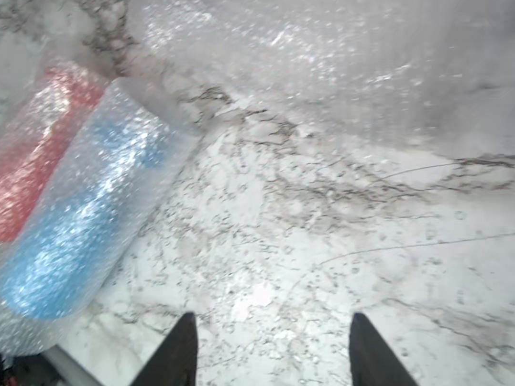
**Question:** How far apart are the jaw tips and the bubble wrap at (131, 147) (meters)? No need to be exact.
**Answer:** 0.22m.

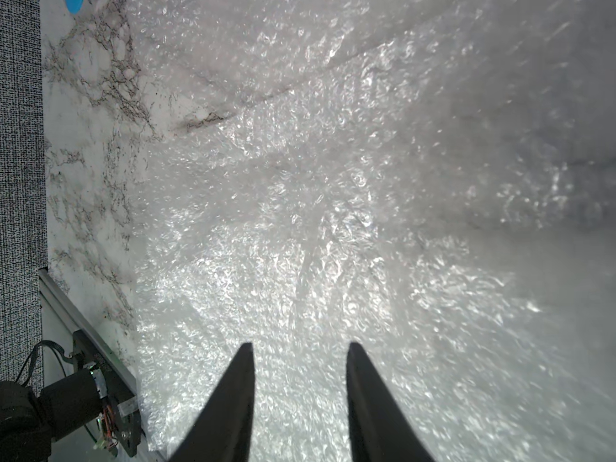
**Question:** How far apart are the jaw tips and the bubble wrap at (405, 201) (meters)? No need to be exact.
**Answer:** 0.10m.

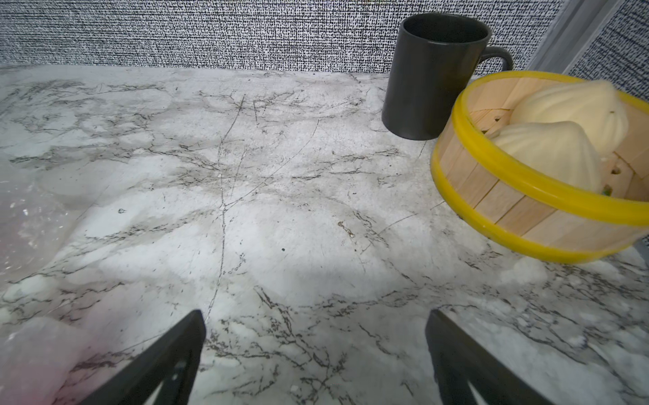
**Question:** How far apart are the jaw tips and the black mug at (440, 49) (meters)? No need to be exact.
**Answer:** 0.23m.

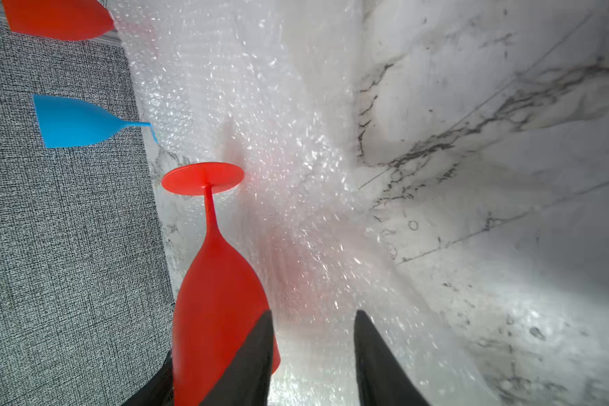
**Question:** How far apart are the jaw tips and the bubble wrap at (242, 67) (meters)? No need to be exact.
**Answer:** 0.22m.

